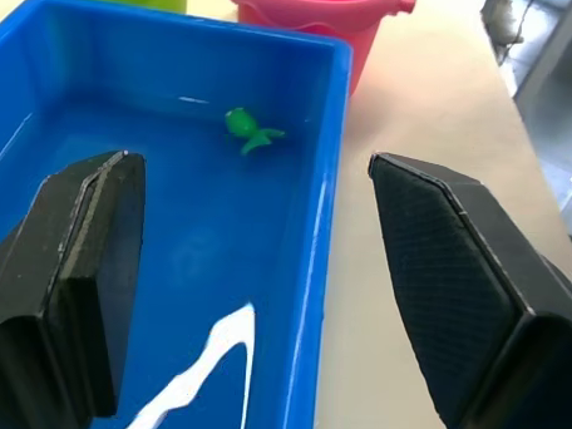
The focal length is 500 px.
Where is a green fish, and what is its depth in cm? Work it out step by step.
Pixel: (241, 122)
Edges: (245, 111), (263, 145)
Span in pixels = √((263 − 245)² + (145 − 111)²) = 38 px
True span ≈ 2.4 cm
Depth = focal length × true span / span in pixels = 500 × 2.4 / 38 = 31.6 cm
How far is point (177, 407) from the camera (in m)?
0.197
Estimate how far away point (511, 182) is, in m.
0.327
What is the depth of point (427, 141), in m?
0.351
